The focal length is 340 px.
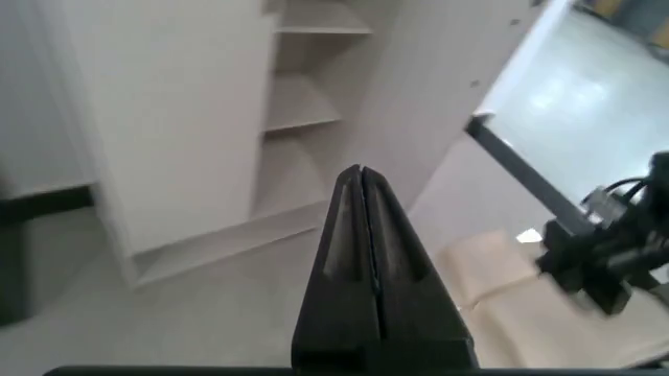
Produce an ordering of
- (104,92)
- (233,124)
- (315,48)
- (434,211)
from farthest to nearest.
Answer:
1. (434,211)
2. (315,48)
3. (233,124)
4. (104,92)

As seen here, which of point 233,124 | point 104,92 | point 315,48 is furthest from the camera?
point 315,48

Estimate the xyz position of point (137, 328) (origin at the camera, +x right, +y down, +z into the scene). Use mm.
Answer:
(-418, 292, 740)

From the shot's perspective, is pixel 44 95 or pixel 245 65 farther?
pixel 44 95

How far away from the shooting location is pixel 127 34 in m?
0.359

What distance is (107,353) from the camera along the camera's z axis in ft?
2.265

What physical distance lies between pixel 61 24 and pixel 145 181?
0.216 meters

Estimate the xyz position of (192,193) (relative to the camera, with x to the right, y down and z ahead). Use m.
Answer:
(-0.220, 0.002, 0.548)

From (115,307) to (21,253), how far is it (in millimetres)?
233

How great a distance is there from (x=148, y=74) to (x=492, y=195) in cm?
126.6

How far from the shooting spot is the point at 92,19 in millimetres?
335

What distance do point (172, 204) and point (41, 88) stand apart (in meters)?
0.298

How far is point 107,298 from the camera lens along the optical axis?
77.2 centimetres

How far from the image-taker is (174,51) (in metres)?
0.397

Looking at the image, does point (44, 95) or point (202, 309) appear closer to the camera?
point (44, 95)

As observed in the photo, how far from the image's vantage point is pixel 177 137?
0.469m

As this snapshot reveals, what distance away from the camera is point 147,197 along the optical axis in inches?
19.94

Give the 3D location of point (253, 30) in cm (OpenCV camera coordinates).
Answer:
(-9.9, -20.4, 43.5)

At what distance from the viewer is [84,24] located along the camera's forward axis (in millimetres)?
333

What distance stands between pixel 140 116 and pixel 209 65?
4.14 inches

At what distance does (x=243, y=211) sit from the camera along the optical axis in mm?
644

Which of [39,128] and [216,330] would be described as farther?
[216,330]

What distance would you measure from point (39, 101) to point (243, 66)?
1.264 feet
